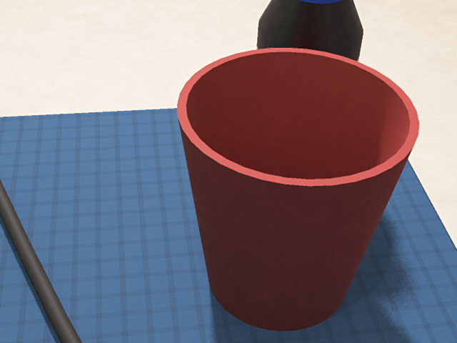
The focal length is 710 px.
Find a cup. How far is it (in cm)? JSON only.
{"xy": [295, 131], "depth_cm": 28.1}
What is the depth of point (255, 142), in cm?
28.2
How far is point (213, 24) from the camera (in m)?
2.217
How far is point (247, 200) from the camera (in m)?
0.216
